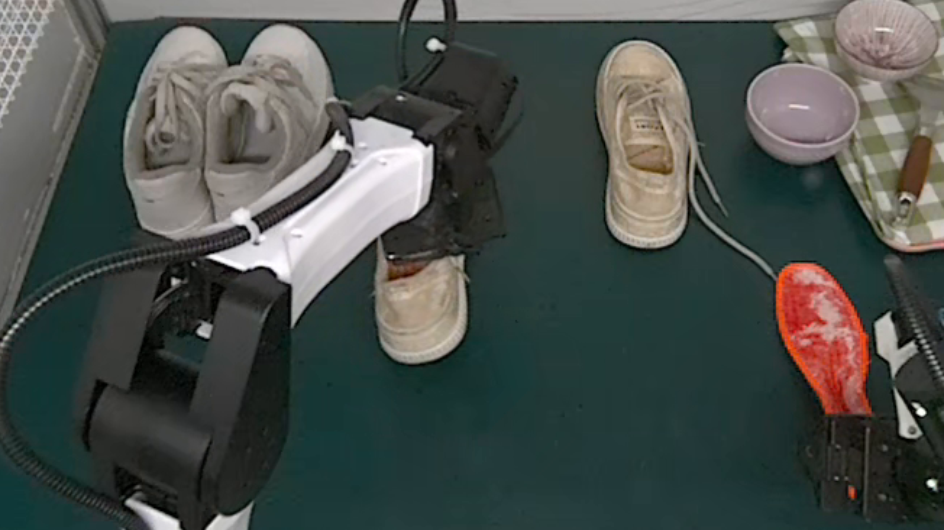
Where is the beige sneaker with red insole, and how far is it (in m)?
(642, 87), 1.079 m
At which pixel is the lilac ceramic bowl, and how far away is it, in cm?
(798, 112), 112.5 cm
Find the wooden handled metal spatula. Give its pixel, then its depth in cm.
(936, 102), 113.6 cm
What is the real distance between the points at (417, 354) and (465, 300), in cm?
7.0
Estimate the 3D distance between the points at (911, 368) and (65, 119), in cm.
96.9
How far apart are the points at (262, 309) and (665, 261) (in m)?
0.583
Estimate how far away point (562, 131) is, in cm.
113.8
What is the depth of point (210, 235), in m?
0.554
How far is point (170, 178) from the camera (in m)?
0.974
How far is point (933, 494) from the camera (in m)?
0.668
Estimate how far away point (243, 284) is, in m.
0.520
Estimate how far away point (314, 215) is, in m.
0.590
